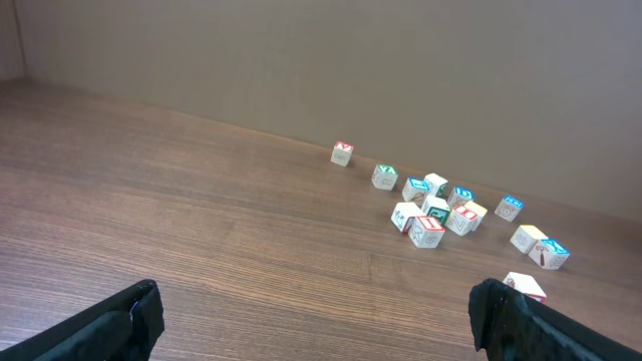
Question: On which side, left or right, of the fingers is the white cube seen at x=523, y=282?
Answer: Right for the white cube seen at x=523, y=282.

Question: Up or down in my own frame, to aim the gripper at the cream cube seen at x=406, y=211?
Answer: Move the gripper down.

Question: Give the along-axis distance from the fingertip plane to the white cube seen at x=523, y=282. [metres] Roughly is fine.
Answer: 0.21 m ahead.

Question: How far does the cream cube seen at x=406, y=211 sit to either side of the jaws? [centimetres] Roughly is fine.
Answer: It's 11 cm to the right.

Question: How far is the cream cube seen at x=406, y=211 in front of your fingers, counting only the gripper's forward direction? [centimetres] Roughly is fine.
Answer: 31 cm.

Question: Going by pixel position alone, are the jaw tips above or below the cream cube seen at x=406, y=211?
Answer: In the 2D image, the jaw tips are below the cream cube seen at x=406, y=211.

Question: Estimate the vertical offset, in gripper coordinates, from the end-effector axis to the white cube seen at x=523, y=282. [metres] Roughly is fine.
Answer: The gripper should go 0.19 m down.

